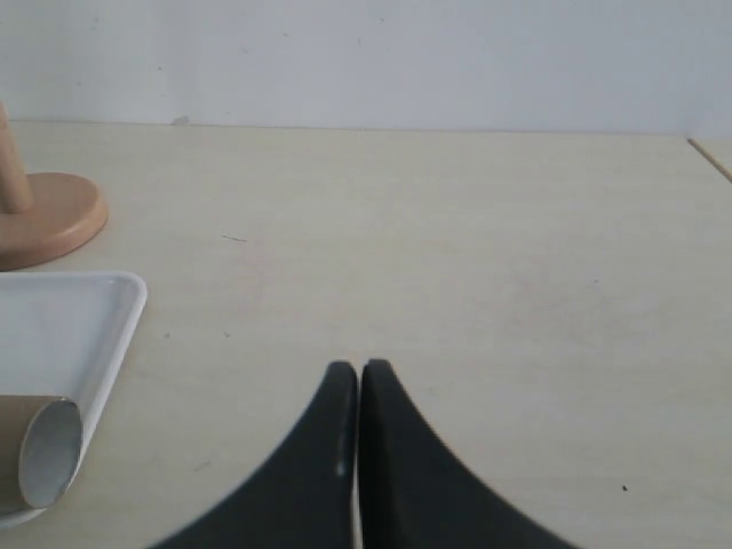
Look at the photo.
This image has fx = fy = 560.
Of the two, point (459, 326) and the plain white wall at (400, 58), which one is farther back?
The plain white wall at (400, 58).
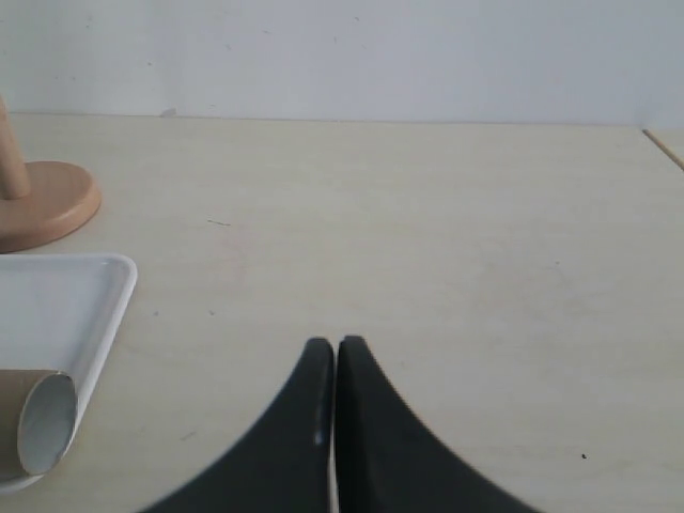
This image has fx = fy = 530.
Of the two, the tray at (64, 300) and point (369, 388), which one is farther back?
The tray at (64, 300).
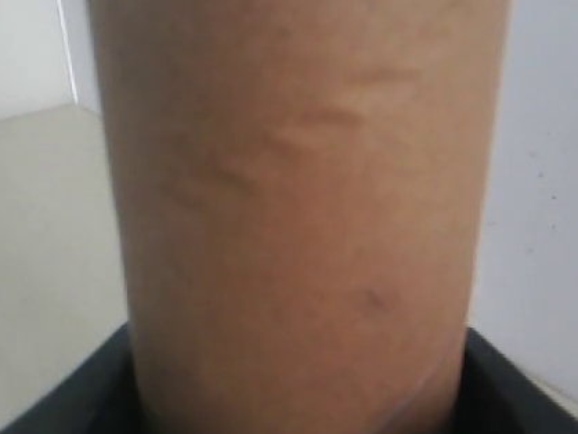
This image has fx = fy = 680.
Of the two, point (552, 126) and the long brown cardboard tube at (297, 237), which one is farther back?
Point (552, 126).
